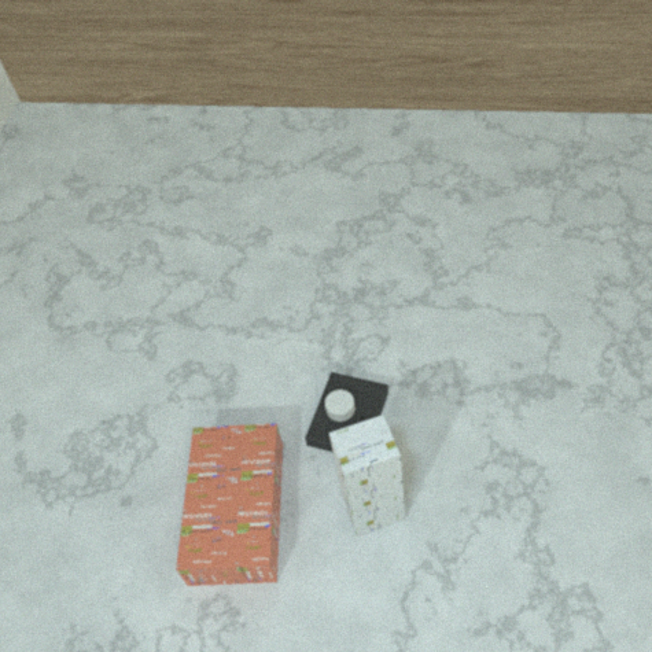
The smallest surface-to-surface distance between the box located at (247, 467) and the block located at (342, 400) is 0.032 meters.
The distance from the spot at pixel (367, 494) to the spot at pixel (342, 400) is 0.187 meters.
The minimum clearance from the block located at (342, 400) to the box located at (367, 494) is 0.043 meters.
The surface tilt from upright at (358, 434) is 90 deg.
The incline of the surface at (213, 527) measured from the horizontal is 0 deg.
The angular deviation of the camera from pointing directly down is 37 deg.
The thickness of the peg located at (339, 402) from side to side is 0.039 meters.
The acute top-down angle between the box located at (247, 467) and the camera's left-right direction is 89 deg.
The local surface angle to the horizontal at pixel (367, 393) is 0 deg.
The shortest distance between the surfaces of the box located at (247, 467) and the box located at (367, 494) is 0.082 meters.
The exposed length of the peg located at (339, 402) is 0.017 meters.
